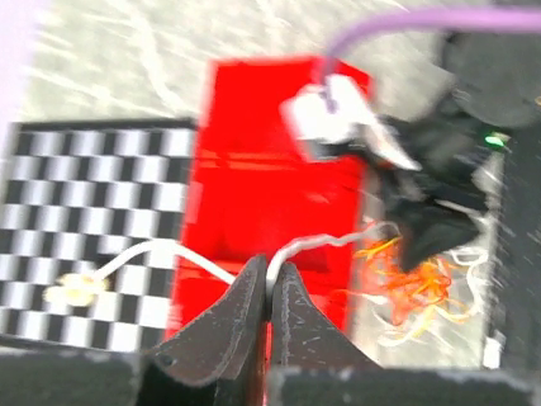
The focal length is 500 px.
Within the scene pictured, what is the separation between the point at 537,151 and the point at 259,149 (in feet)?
1.041

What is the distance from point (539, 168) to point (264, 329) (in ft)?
1.655

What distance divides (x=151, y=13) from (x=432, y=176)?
56.5 centimetres

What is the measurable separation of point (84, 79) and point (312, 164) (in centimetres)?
42.4

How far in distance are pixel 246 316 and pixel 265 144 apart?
53.2 centimetres

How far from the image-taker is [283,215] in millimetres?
592

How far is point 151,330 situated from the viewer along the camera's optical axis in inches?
23.57

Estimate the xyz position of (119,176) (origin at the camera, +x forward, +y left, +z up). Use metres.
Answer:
(0.664, 0.198, 0.034)

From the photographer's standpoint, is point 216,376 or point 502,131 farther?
point 502,131

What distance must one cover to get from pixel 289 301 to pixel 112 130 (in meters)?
0.634

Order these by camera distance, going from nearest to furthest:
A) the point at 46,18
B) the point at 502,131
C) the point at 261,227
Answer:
the point at 502,131
the point at 261,227
the point at 46,18

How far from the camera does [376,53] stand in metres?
0.600

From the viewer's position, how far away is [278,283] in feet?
0.390

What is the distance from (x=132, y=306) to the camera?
614mm

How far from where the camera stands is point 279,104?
62.5cm

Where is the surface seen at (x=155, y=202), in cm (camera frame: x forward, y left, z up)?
(63.6, 14.5, 0.1)

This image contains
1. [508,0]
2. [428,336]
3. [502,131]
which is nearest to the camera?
[508,0]

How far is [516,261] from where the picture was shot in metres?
0.494

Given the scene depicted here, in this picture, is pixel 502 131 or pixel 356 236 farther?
pixel 356 236

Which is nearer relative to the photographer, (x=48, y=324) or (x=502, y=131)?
(x=502, y=131)

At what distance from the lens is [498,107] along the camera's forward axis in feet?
0.792

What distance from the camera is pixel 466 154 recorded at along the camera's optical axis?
1.047 feet

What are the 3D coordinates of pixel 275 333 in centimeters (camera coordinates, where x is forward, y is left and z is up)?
(9.0, -0.1, -2.4)
